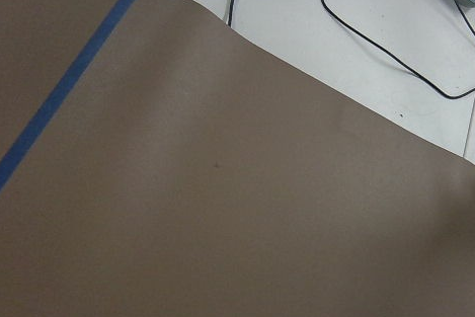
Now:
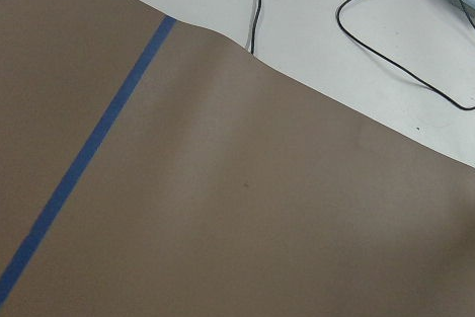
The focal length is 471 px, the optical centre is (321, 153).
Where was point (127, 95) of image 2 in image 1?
[87, 62]
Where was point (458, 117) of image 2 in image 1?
[442, 106]
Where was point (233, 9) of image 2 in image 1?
out of view
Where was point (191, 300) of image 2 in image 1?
[152, 288]
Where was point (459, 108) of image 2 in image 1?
[444, 97]
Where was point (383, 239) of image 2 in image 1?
[362, 227]
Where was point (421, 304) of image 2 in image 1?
[400, 296]
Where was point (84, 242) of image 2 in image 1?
[32, 221]
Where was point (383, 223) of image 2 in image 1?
[363, 210]
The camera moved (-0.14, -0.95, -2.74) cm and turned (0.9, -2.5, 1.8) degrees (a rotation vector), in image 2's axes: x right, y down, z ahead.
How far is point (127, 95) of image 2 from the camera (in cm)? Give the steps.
In image 1: (87, 62)
Lens distortion: small
Corrected for the turn = (87, 62) rotated by (-0.9, 2.5, -1.8) degrees = (110, 78)
Parallax in x = 110 - 127 = -17 px
Pixels from centre = 110 - 321 = -211 px
Depth = (focal length * move right - pixels from centre * move ahead) / parallax = (471 * (-0.14) - (-211) * (-2.74)) / (-17) = (-65.94 - 578.14) / (-17) = -644.08 / (-17) = 37.9 cm
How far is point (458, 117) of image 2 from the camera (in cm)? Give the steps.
In image 1: (442, 106)
Lens distortion: small
Corrected for the turn = (442, 106) rotated by (-0.9, 2.5, -1.8) degrees = (463, 109)
Parallax in y = 109 - 117 = -8 px, too small to triangulate
Depth by eye ~ 64.7 cm
